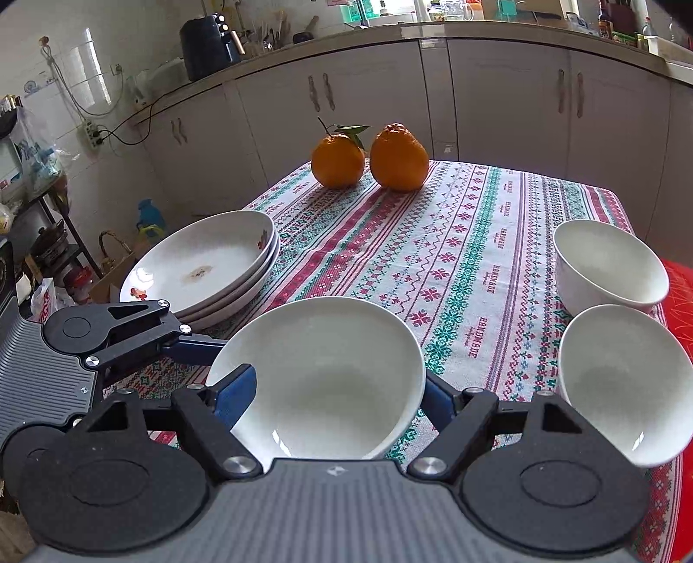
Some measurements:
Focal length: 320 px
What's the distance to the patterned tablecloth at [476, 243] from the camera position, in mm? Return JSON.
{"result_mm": 306}

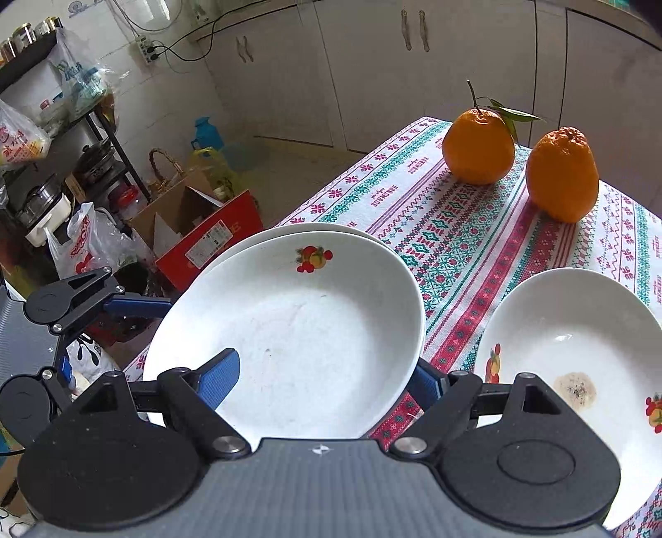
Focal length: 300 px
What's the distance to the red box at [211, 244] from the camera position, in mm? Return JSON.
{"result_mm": 766}

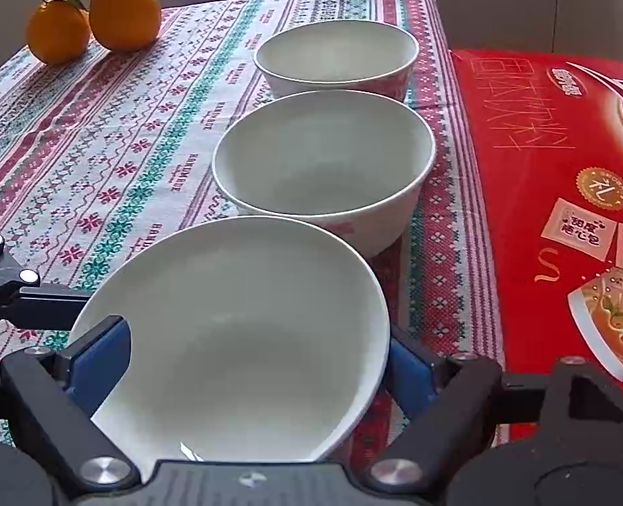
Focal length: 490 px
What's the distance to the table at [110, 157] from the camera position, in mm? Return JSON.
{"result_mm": 348}

